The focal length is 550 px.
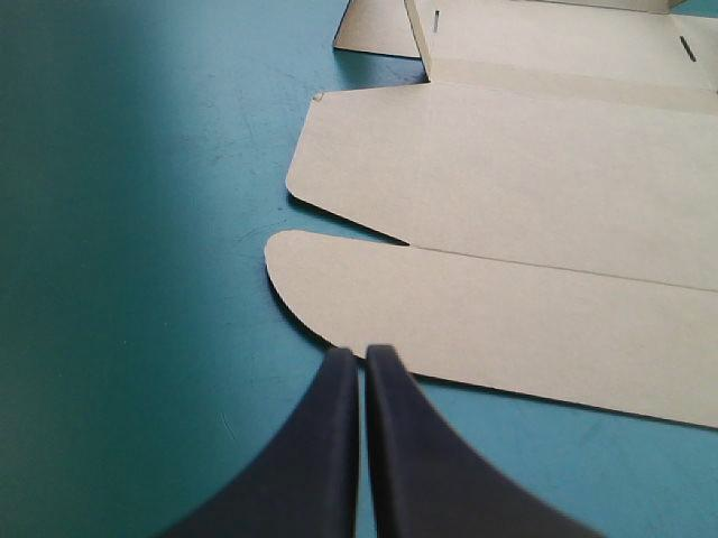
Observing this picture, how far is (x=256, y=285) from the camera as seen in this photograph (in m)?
0.350

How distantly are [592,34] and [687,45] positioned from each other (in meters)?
0.104

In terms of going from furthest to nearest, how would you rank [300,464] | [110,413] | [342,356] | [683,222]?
[683,222], [110,413], [342,356], [300,464]

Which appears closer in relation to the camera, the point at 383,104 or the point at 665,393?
the point at 665,393

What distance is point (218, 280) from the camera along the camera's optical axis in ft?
1.151

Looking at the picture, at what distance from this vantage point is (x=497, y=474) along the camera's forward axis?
71mm

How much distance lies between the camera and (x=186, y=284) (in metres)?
0.347

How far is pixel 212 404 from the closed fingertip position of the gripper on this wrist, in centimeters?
19.5

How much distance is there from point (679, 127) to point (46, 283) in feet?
1.722

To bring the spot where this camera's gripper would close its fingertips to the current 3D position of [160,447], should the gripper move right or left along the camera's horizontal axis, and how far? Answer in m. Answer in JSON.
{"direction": "left", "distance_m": 0.096}

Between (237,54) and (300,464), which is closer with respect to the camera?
(300,464)

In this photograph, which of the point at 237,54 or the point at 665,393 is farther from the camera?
the point at 237,54

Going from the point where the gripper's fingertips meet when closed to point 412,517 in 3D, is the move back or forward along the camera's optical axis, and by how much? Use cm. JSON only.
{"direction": "back", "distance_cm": 5.9}

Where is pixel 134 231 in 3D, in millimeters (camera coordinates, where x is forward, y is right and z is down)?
(377, -149, -7)

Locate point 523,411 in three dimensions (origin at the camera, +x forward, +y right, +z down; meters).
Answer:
(0.299, 0.090, 0.091)

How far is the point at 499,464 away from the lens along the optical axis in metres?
0.277

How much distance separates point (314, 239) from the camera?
0.381 metres

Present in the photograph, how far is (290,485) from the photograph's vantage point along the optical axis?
69 millimetres

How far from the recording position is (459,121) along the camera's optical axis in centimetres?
49.7

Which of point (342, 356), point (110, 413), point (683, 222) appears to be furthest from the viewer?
point (683, 222)

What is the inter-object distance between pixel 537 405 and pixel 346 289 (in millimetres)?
129

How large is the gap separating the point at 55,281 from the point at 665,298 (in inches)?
15.12

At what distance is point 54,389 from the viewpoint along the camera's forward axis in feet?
0.961

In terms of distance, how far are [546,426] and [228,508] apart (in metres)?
0.265

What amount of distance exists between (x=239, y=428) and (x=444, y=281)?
0.156 metres

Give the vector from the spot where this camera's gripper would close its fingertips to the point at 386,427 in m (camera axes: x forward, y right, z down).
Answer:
(-0.036, 0.003, -0.003)

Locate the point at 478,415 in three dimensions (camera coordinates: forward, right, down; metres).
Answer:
(0.296, 0.066, 0.092)
